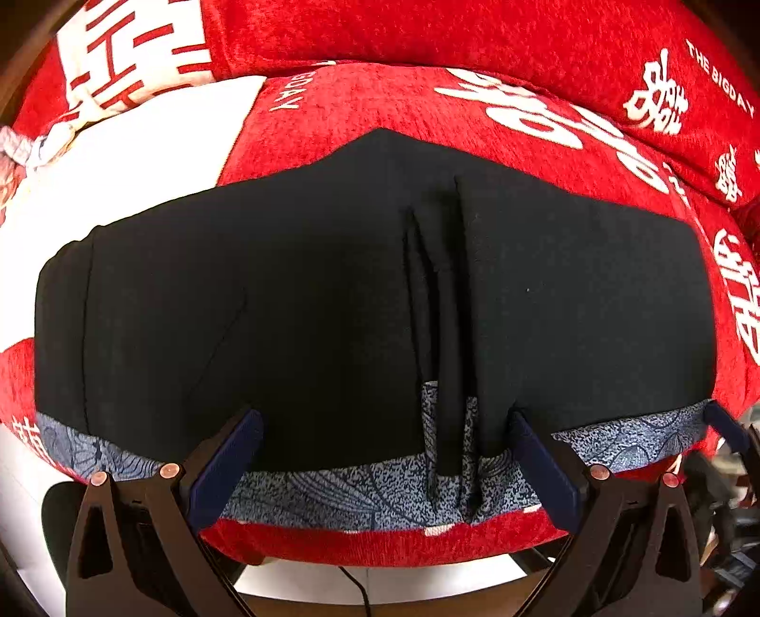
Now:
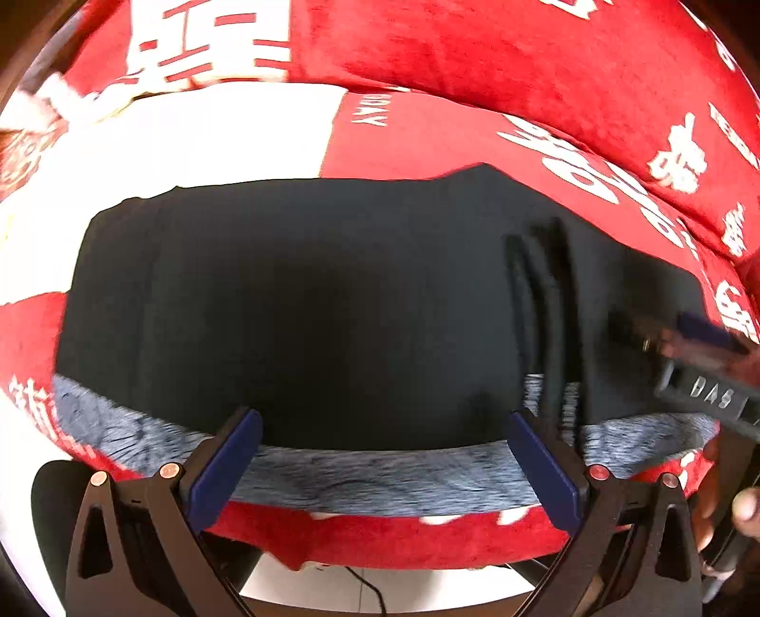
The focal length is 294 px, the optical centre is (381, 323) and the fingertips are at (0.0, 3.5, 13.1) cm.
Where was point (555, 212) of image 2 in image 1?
[462, 170]
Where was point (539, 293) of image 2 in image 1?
[431, 272]
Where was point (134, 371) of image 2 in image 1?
[85, 403]
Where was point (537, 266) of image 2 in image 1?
[428, 241]
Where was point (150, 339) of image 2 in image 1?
[91, 374]
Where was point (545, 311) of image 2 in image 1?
[439, 297]
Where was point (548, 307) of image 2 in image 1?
[443, 292]
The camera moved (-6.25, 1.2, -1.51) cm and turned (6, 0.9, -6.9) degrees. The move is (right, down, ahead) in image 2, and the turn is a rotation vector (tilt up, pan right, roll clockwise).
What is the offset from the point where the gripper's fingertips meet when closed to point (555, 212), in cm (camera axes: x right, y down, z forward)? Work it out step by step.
Match in image 1: (462, 170)
Lens distortion: too large to triangulate
Depth by eye: about 16.4 cm
Right of the camera: about 11.8 cm
Down from the camera: about -7.6 cm
From the fingertips = (right, down, depth) - fingertips = (11.8, -7.6, 16.4) - (0.0, 3.5, 13.1) = (11.8, -11.1, 3.3) cm
Between the fingers? no
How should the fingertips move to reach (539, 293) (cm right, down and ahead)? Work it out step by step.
Match in image 1: (431, 272)
Lens distortion: too large to triangulate
Depth by eye: about 14.6 cm
Right of the camera: about 8.8 cm
Down from the camera: about -1.7 cm
From the fingertips = (right, down, depth) - fingertips = (8.8, -1.7, 14.6) - (0.0, 3.5, 13.1) = (8.8, -5.2, 1.5) cm
Between the fingers? no
